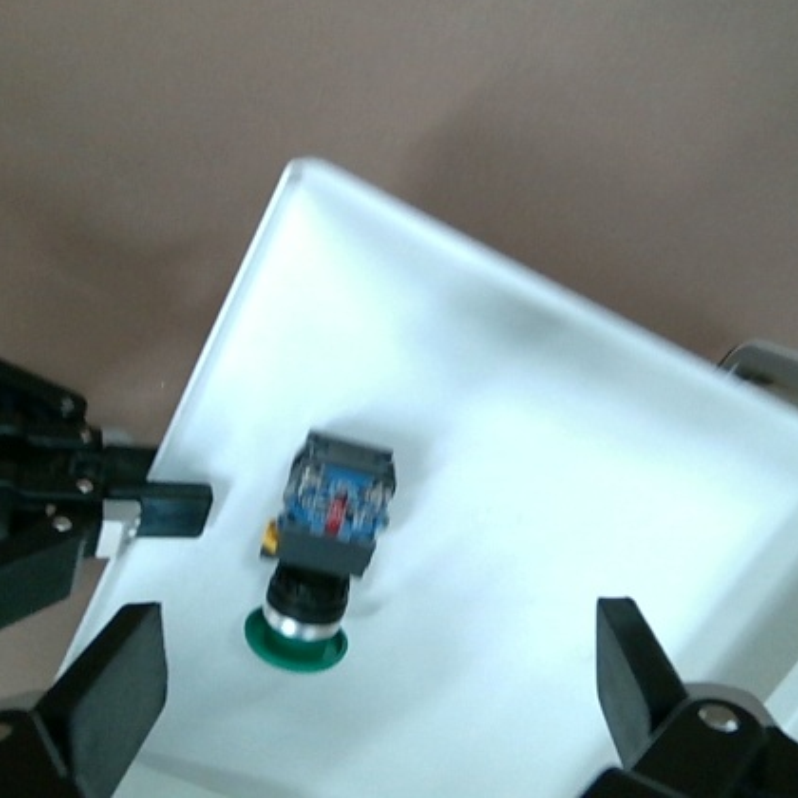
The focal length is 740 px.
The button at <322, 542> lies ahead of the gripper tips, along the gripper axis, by 12.8 cm.
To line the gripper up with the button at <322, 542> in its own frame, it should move 3.0 cm to the left and 3.4 cm down.
